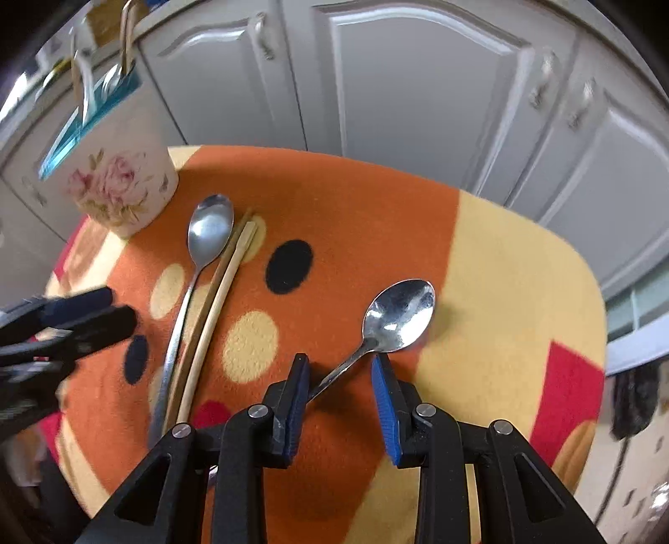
Does point x=274, y=420 lie farther from the camera than the small steel spoon at x=402, y=314?
A) No B) Yes
Answer: A
What distance is point x=458, y=106 from the camera at?
A) 79 cm B) 48 cm C) 29 cm
Answer: C
how far away is point x=513, y=432 from the camera in this shot
A) 11 cm B) 6 cm C) 3 cm D) 21 cm
Answer: B
For this image, is the camera closer to point x=512, y=310 or not, when compared with point x=405, y=397?
A) No B) Yes
Answer: A
Say how far point x=441, y=137 is from the small steel spoon at x=402, y=314.
A) 23 cm B) 40 cm C) 13 cm
Answer: B
Camera distance of point x=441, y=137?
A) 36 cm B) 62 cm
Answer: A
What is the distance between the camera and point x=194, y=97?
A) 43 cm B) 26 cm
Answer: A
What's the straight distance from point x=512, y=310 over to point x=274, y=420?
A) 21 cm B) 14 cm C) 10 cm
Answer: B
